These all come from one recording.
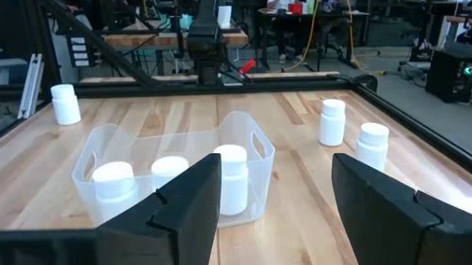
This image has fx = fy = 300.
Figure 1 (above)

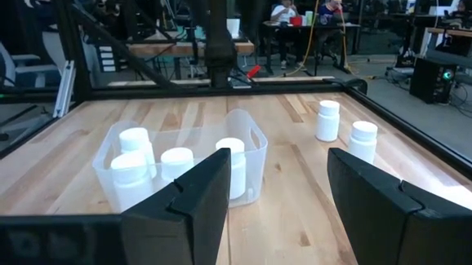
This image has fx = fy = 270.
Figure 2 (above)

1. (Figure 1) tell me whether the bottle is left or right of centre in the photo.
right
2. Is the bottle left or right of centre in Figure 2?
right
